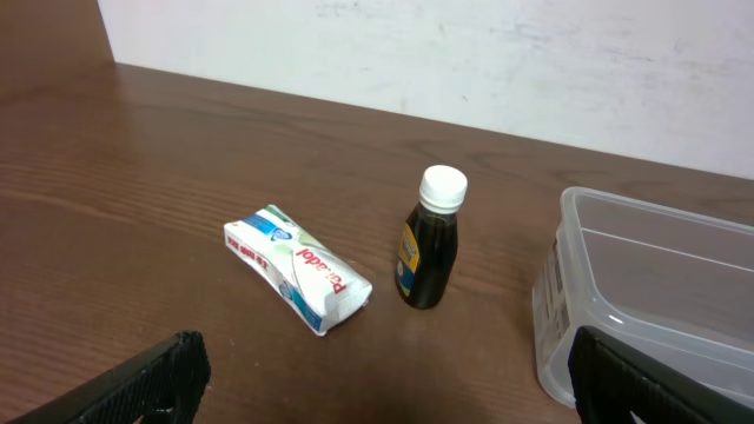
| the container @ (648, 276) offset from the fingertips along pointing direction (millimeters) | 181 |
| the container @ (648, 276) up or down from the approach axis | down |
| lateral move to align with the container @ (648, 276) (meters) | 0.216 to the right |
